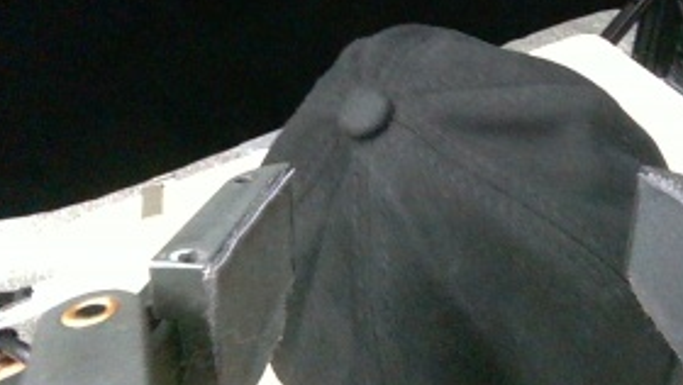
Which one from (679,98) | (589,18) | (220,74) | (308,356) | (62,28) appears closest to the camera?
(308,356)

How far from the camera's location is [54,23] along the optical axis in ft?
3.339

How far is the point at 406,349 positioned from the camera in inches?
5.82

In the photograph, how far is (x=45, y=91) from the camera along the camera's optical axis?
1.108 m

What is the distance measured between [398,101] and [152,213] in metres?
0.429

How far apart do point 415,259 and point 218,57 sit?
109.3 centimetres

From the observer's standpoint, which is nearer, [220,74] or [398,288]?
[398,288]

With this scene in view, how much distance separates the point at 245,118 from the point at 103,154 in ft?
1.035

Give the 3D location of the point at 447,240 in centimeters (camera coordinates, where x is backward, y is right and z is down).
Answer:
(-14.4, 2.9, 1.3)

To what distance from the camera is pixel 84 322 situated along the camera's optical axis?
0.070m

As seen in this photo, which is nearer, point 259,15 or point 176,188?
point 176,188

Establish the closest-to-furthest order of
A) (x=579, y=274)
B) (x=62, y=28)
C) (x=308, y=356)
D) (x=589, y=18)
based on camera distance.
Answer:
1. (x=579, y=274)
2. (x=308, y=356)
3. (x=62, y=28)
4. (x=589, y=18)

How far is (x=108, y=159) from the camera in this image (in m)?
1.262

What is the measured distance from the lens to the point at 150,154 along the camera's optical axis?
128.7 centimetres

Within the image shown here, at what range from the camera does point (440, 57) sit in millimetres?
165

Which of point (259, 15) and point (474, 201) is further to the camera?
point (259, 15)

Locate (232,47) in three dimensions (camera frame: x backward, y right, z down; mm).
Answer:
(-1151, -228, -311)

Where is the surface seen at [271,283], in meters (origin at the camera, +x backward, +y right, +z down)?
(-0.094, -0.011, 0.015)

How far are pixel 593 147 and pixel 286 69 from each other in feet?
3.688

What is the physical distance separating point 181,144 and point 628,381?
1.244 m

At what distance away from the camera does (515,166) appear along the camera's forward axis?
0.146 metres

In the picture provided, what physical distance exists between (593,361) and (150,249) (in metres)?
0.435

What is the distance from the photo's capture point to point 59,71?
3.570 ft
